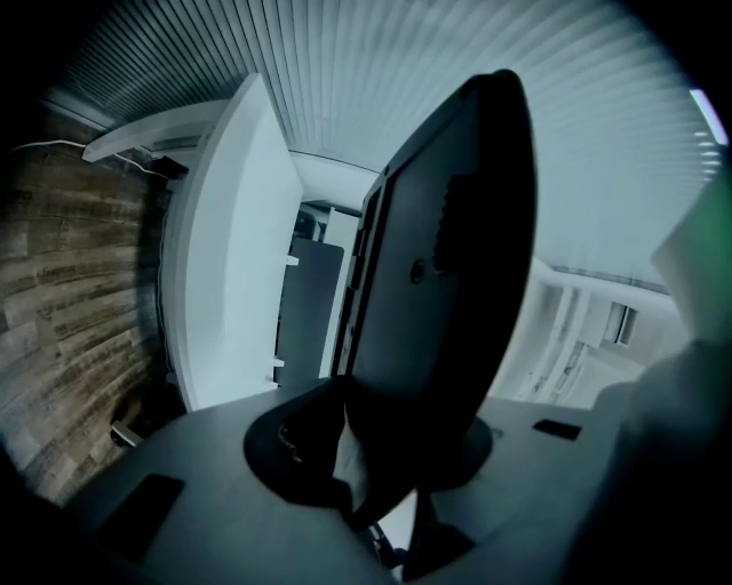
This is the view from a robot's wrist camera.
Along the viewing direction, how far away is the spot at <222, 392>?
25.2 centimeters.
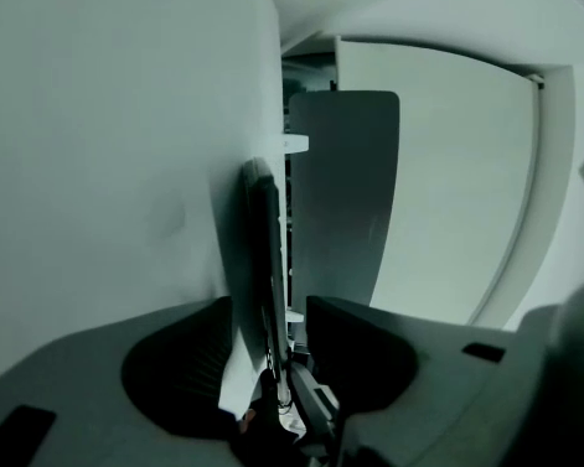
Along the viewing direction, how far away is the spot at <313, 169>?
37.0 centimeters.
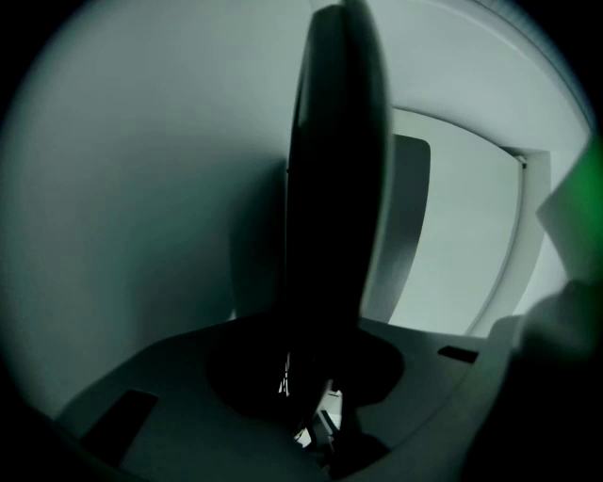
Along the viewing direction, how far away is the spot at <402, 174>?
23.9 centimeters.
